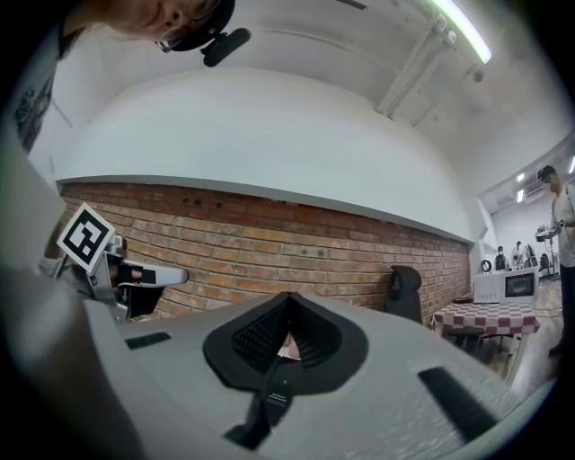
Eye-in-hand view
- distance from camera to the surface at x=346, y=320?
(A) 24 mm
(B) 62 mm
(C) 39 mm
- B
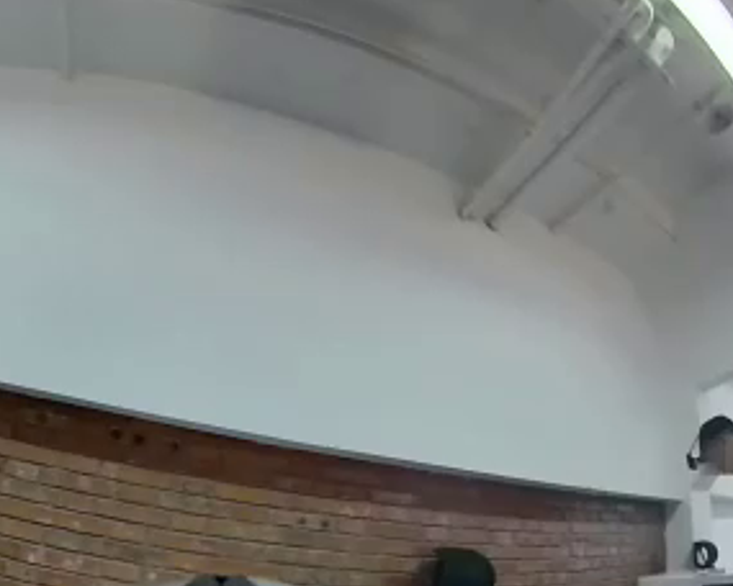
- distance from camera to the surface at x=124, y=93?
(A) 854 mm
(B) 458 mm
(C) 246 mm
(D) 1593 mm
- D
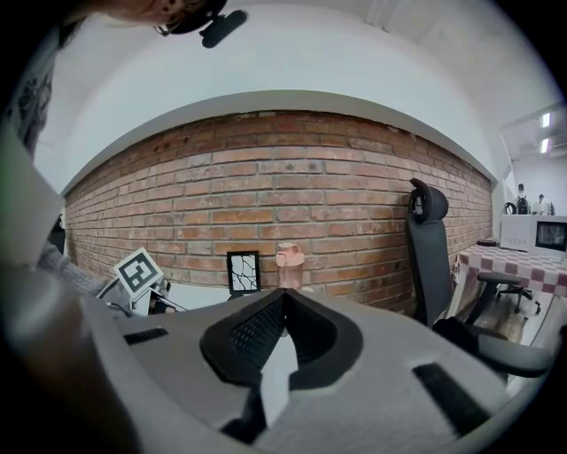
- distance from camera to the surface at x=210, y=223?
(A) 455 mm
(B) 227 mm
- A
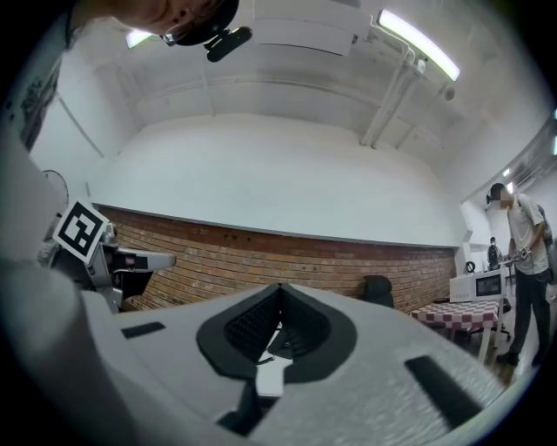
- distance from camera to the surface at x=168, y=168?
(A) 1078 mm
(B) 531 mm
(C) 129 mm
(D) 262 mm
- A
